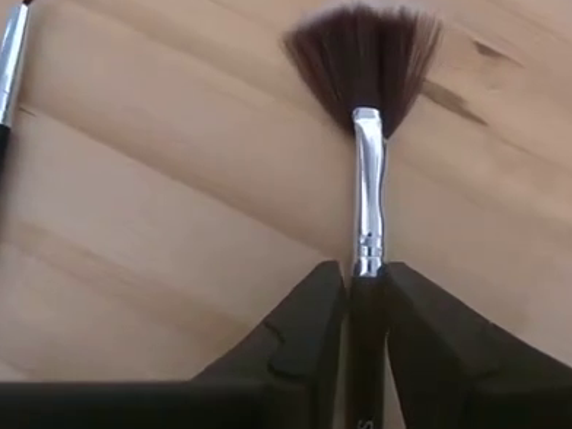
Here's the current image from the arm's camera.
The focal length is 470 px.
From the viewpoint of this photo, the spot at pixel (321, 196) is 0.10 m away.
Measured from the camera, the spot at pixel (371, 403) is 0.09 m away.
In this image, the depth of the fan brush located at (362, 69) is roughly 0.10 m.
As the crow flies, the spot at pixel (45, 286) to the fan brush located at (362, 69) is 0.08 m.
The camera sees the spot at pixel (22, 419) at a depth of 0.04 m.
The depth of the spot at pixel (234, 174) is 0.10 m.
